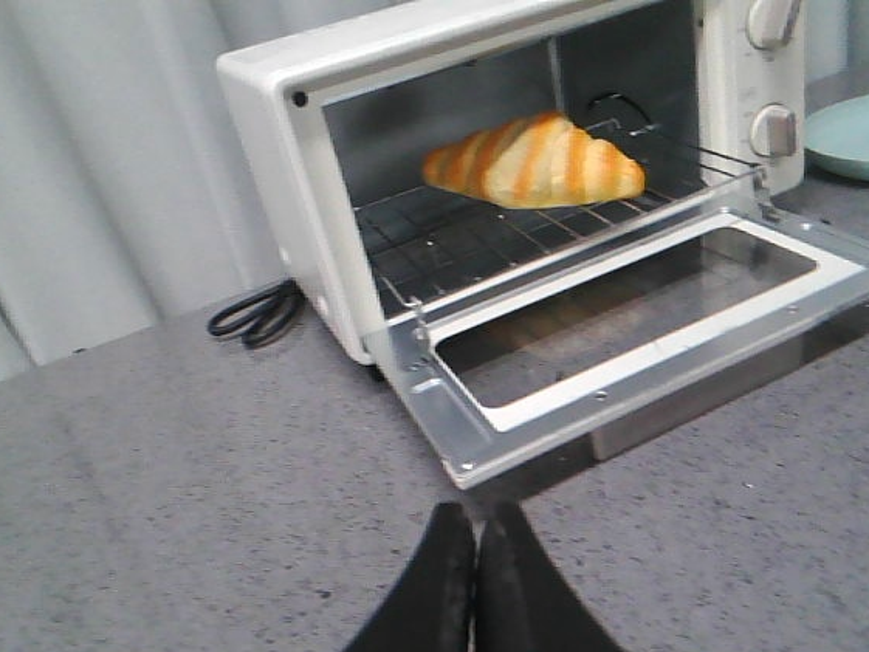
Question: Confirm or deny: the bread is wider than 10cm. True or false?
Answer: false

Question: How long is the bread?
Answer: around 14.1cm

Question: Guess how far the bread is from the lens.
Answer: I'd estimate 47.9cm.

